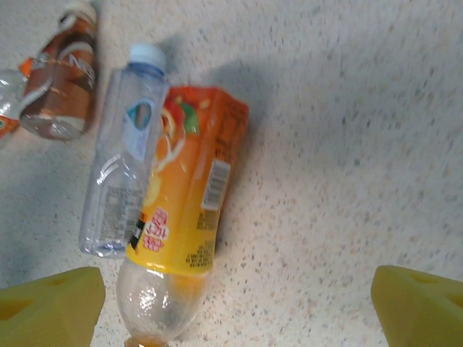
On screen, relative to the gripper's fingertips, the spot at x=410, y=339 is lower.
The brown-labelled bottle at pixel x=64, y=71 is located 28.8cm from the end effector's fingertips.
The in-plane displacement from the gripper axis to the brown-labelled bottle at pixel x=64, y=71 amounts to 17.0cm to the left and 4.2cm up.
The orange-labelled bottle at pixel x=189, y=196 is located 9.6cm from the end effector's fingertips.
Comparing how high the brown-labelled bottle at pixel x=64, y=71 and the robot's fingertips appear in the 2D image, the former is higher.
